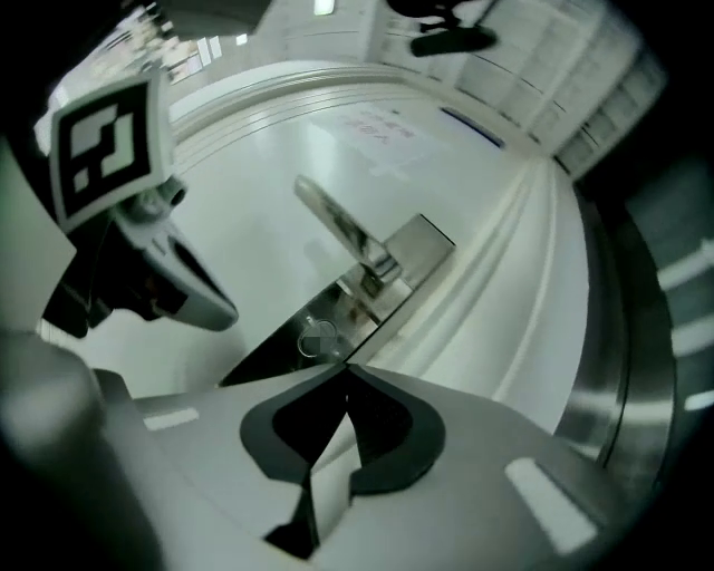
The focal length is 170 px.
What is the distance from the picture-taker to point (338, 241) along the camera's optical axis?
0.657ft

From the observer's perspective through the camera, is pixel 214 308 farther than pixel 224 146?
No

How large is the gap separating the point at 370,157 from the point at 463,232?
205 millimetres

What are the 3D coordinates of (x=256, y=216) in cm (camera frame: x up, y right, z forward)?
(9.0, -13.8, 20.4)

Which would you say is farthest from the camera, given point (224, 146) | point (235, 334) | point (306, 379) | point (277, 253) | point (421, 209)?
point (224, 146)

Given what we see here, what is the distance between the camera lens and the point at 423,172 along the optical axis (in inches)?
10.34

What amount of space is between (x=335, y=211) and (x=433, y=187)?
217 mm

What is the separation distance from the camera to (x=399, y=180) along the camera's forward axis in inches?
9.75

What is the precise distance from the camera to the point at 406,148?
0.29 metres

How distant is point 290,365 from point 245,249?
15.0 cm

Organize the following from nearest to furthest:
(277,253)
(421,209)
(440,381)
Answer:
1. (440,381)
2. (277,253)
3. (421,209)

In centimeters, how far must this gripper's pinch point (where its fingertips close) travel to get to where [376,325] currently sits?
5.4

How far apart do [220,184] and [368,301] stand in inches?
12.59

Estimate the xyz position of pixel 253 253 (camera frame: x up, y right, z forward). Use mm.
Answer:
(34, -125, 186)

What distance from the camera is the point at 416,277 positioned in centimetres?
18.4

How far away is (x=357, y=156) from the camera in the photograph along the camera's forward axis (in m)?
0.26

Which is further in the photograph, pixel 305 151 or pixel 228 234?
pixel 305 151

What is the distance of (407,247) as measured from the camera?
0.20 metres

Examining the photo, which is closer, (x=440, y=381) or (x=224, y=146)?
(x=440, y=381)

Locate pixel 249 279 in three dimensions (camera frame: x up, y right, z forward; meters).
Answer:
(0.003, -0.123, 0.175)

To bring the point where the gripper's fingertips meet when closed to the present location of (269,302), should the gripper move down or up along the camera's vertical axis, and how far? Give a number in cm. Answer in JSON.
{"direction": "up", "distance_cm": 3.0}

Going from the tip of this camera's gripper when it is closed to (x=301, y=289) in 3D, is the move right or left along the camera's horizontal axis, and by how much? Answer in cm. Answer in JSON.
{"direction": "left", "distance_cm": 5.2}

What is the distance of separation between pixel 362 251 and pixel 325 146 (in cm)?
28.3

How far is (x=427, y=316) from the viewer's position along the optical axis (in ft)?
0.53

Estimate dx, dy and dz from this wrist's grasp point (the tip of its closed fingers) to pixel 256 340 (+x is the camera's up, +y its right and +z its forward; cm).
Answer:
(-0.8, -9.7, 4.8)

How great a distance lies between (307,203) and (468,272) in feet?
0.64

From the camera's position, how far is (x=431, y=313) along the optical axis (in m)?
0.16
